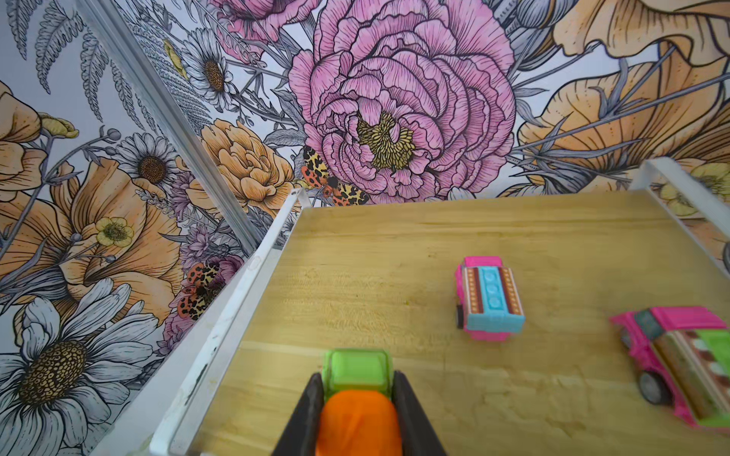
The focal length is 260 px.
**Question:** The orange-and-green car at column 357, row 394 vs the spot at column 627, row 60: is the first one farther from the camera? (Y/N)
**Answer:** N

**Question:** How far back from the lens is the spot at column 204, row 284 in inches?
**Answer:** ~27.8 inches

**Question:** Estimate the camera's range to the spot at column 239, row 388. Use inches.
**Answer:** ~6.3 inches

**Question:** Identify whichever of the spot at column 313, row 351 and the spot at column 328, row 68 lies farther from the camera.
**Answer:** The spot at column 328, row 68

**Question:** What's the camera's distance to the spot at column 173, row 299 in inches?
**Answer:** ~25.2 inches

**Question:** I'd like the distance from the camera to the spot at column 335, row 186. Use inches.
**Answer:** ~20.9 inches

